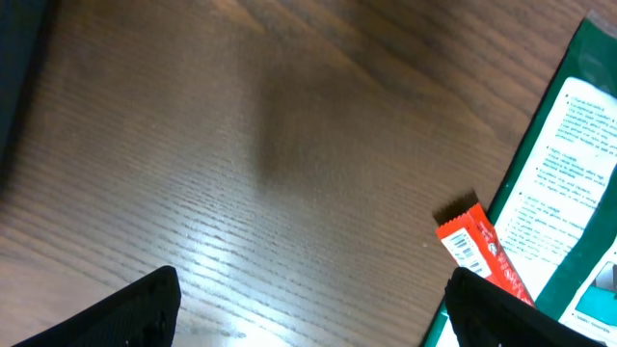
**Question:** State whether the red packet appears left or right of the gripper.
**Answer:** My answer: right.

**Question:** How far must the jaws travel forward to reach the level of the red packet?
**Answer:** About 8.4 cm along the axis.

